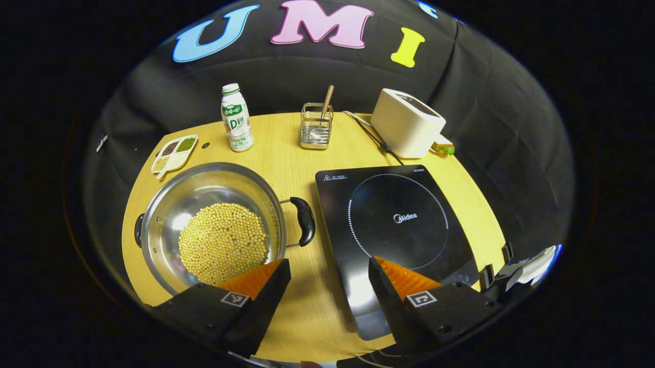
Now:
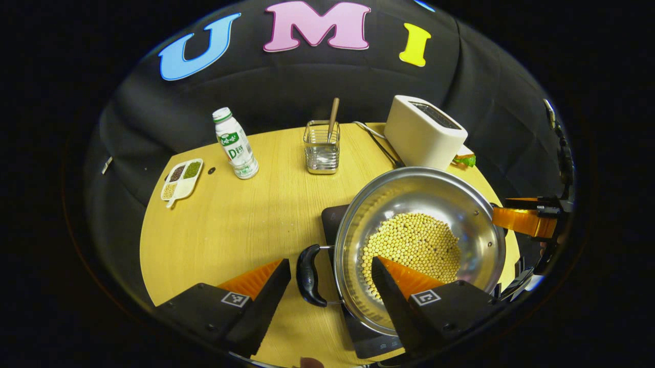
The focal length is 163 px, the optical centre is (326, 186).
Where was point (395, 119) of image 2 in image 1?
[382, 109]
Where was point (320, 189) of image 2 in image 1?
[311, 162]
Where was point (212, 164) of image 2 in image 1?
[207, 140]
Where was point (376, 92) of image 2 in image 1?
[366, 87]
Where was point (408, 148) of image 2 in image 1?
[392, 133]
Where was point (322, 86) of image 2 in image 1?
[317, 77]
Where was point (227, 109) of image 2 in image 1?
[236, 84]
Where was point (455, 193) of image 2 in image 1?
moved
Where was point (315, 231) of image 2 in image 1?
[306, 196]
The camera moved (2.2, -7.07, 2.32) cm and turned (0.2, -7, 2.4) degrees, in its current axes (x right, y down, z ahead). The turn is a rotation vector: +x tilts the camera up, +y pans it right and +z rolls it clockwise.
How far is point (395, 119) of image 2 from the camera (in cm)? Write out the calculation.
Match in image 1: (382, 109)
Lens distortion: too large to triangulate
Depth by eye ≈ 39.2 cm
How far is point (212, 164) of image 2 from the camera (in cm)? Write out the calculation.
Match in image 1: (207, 140)
Lens distortion: too large to triangulate
Depth by eye ≈ 42.4 cm
